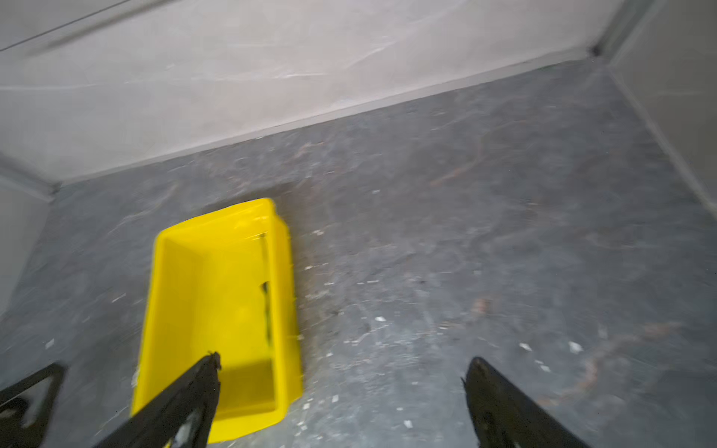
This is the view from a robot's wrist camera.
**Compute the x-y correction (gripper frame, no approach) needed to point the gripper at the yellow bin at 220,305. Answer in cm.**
Move the gripper 18.4 centimetres to the left and 18.6 centimetres down.

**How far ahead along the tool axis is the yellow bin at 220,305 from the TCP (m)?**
About 0.226 metres, forward only.

